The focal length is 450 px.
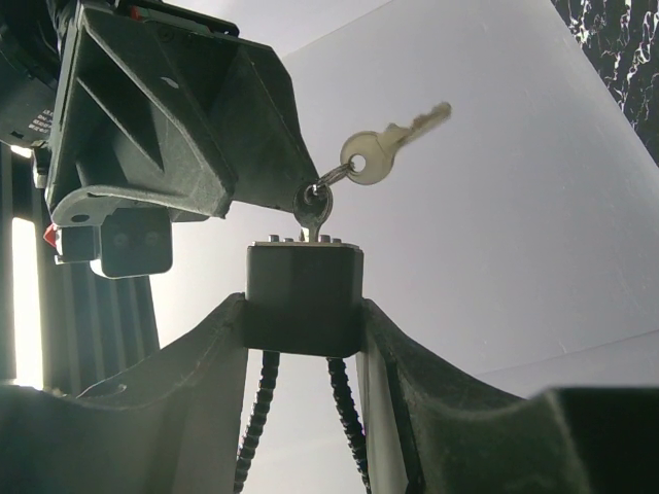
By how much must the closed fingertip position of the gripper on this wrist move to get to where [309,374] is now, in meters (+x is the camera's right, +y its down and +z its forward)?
(-0.029, 0.223, 0.695)

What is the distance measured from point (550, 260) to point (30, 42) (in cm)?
74.3

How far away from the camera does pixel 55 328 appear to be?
206.4cm

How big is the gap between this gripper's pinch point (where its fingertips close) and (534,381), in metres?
0.676

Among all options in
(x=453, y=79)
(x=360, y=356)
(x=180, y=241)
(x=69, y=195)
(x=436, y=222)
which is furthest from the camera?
(x=180, y=241)

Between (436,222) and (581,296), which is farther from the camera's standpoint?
(436,222)

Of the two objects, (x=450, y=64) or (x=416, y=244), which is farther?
(x=450, y=64)

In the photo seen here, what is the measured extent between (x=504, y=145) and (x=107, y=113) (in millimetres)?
783

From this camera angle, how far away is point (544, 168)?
780 mm

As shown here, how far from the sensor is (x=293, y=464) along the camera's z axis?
82.2cm

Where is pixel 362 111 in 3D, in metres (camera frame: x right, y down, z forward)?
(0.068, -0.279, 0.925)

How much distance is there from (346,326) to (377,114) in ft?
2.756

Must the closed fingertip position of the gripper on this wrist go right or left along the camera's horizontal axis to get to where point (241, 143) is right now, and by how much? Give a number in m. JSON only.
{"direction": "left", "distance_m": 0.025}

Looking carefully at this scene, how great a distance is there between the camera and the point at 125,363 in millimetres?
2384

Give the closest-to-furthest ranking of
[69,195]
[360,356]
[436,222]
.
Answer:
[360,356]
[69,195]
[436,222]

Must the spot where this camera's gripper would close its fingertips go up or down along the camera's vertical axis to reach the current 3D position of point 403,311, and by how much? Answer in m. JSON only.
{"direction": "down", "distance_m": 0.095}

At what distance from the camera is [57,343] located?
205.0 cm

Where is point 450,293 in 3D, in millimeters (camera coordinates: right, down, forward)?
(208, 81, 780)

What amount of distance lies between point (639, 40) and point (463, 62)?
321 millimetres

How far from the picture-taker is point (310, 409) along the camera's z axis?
832mm

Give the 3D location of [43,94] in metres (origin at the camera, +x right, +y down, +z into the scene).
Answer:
(-0.150, -0.080, 0.225)

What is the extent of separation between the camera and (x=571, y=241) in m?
0.738

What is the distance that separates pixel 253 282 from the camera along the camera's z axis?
0.131 m

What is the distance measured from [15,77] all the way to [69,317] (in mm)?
2299

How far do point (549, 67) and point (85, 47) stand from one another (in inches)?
34.26

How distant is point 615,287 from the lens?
0.702 meters

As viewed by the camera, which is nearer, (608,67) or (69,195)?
(69,195)
